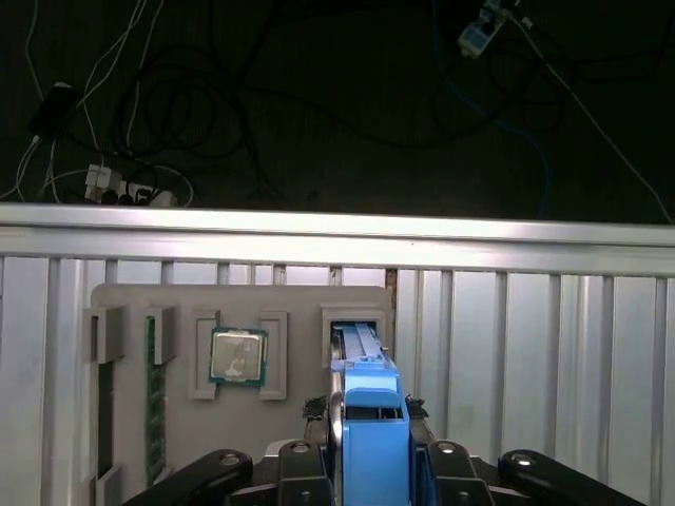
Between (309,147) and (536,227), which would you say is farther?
(309,147)

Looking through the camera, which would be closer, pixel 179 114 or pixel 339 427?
pixel 339 427

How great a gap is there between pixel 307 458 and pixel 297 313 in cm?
18.5

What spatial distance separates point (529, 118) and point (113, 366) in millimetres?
1168

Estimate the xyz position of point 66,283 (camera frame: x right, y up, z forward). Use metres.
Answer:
(-0.190, -0.017, 0.290)

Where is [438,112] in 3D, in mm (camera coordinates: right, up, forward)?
(270, 391, 1113)

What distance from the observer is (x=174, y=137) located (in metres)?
1.10

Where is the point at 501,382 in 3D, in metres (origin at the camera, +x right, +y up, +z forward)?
(0.118, -0.089, 0.298)

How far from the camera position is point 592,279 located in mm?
300

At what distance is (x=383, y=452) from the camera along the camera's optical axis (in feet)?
0.42

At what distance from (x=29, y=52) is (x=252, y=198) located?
0.73 metres

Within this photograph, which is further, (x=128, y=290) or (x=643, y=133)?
(x=643, y=133)

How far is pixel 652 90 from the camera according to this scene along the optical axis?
3.718 feet

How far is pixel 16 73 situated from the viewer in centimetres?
111.8

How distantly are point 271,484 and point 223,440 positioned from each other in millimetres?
209

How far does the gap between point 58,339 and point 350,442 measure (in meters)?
0.26

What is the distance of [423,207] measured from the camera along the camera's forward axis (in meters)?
1.12

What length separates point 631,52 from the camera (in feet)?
3.71

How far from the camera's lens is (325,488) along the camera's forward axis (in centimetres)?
9.0

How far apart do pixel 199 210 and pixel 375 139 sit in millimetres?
886

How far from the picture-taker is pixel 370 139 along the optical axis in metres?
1.11

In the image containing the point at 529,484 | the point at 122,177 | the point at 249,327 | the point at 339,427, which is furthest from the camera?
the point at 122,177

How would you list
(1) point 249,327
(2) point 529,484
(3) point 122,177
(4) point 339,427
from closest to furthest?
(2) point 529,484
(4) point 339,427
(1) point 249,327
(3) point 122,177
